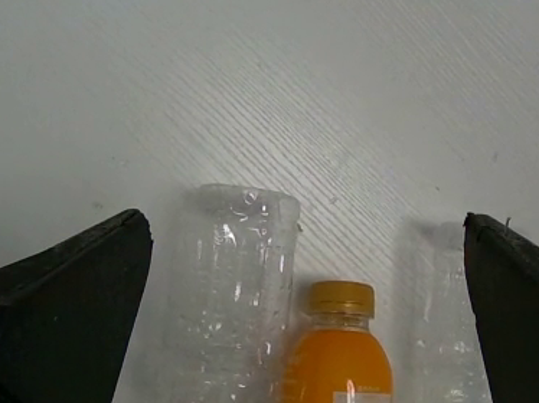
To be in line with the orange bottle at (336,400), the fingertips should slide 11 mm to the right.
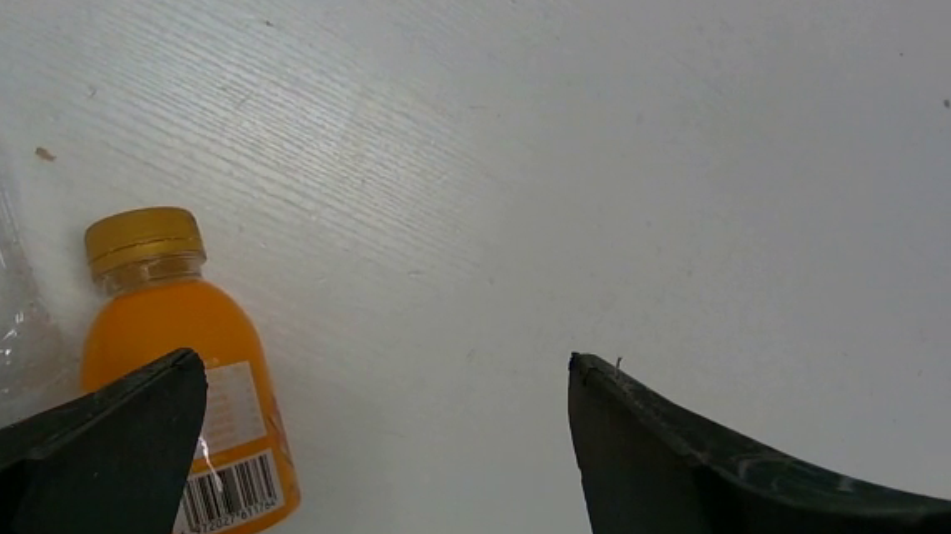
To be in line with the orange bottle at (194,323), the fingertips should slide 66 mm to the left.
